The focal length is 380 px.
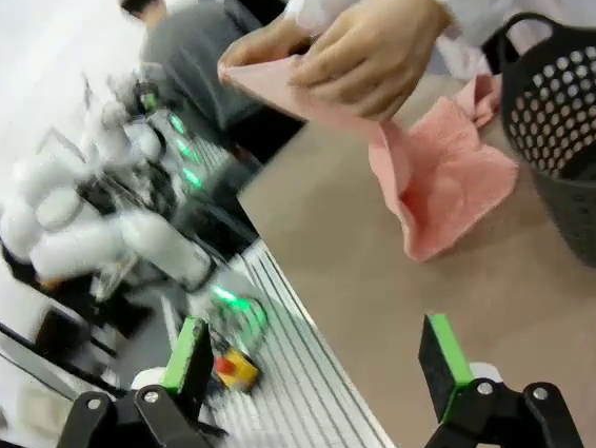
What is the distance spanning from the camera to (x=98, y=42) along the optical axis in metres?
3.163

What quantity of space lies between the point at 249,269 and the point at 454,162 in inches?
28.67

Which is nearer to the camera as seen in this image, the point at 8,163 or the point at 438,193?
the point at 438,193

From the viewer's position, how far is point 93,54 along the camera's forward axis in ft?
10.483

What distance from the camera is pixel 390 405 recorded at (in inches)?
18.21

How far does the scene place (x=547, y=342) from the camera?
1.206 ft

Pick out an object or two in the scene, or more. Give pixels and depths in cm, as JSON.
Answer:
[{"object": "towel", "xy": [438, 172], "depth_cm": 65.5}]

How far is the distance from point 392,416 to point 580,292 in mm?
291

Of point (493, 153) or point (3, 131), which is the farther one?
point (3, 131)

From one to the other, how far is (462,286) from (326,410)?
0.375 meters

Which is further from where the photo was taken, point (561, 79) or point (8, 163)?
point (8, 163)

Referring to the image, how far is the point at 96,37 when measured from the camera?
3128mm

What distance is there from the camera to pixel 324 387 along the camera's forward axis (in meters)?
0.719

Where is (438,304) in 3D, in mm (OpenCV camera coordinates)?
(200, 114, 507)

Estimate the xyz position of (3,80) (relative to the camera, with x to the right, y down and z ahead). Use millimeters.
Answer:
(-3069, -1480, 2889)

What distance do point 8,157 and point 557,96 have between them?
4474mm

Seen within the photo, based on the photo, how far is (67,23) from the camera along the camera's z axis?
9.624 ft

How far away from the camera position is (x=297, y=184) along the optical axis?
984 mm
